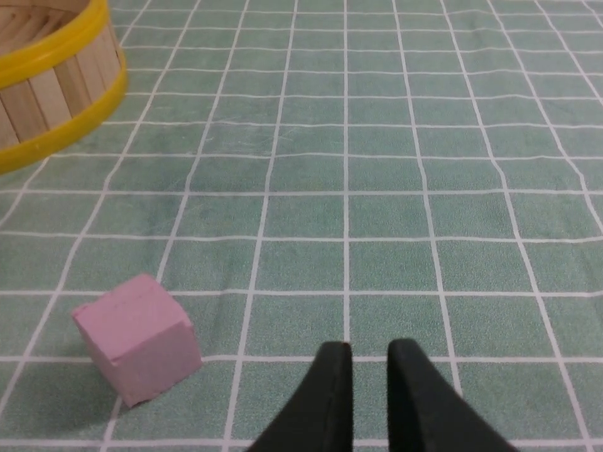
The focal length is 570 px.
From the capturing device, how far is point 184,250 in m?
0.28

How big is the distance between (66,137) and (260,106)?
0.12 meters

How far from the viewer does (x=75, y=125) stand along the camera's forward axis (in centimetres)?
34.9

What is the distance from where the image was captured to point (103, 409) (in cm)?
21.9

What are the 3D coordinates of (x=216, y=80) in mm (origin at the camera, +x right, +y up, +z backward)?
(-59, 102, -405)

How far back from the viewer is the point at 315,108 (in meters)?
0.37

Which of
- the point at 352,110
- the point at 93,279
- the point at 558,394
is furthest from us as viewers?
the point at 352,110

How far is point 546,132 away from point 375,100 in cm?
11.0

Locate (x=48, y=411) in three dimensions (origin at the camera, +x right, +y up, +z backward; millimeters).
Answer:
(-95, -70, -219)

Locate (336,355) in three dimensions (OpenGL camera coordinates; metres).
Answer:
(0.006, -0.023, -0.099)

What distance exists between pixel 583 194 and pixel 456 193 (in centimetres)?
6.8

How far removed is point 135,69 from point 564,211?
1.004 ft

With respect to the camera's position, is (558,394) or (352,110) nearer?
(558,394)

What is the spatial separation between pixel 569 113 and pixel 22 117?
0.33 meters

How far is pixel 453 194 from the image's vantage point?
1.000ft

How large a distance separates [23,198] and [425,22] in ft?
1.09

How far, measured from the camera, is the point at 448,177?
12.44 inches

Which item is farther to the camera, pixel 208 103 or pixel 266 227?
pixel 208 103

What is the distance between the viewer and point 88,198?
0.31 m

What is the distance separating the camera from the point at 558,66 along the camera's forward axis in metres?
0.41

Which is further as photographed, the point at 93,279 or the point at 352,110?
the point at 352,110

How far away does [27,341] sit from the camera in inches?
9.61

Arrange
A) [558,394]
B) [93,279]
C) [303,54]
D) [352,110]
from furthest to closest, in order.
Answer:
[303,54] → [352,110] → [93,279] → [558,394]
